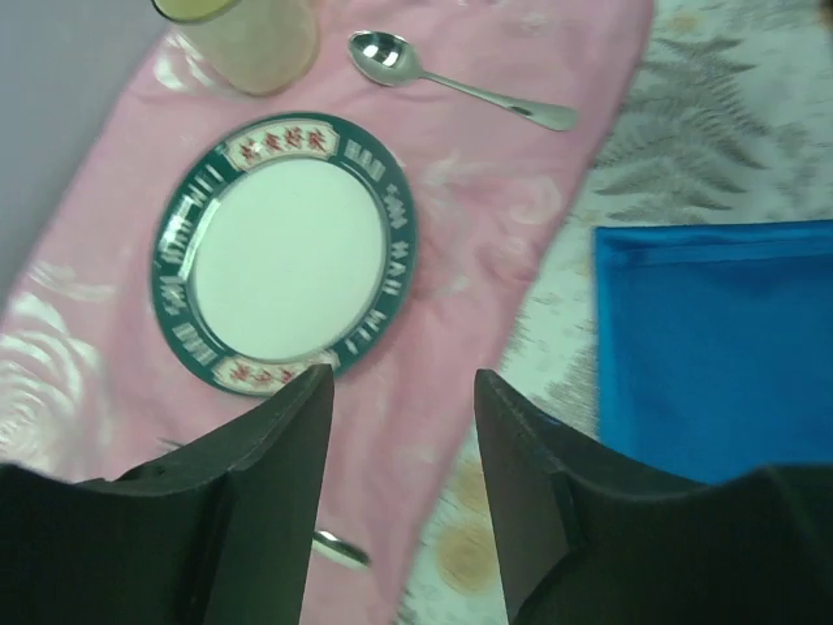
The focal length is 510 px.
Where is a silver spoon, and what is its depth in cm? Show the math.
Location: (385, 57)
Edge pixels: (349, 44), (563, 129)
Size in pixels = √((563 - 349)² + (129 - 44)²) = 230 px
Physical size ≈ 16.2 cm
Depth = focal length × physical size / size in pixels = 510 × 16.2 / 230 = 35.9 cm
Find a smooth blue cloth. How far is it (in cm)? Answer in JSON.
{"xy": [716, 313], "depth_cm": 28.1}
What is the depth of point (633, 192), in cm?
31.1
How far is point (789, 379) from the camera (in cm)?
26.7
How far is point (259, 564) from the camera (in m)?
0.079
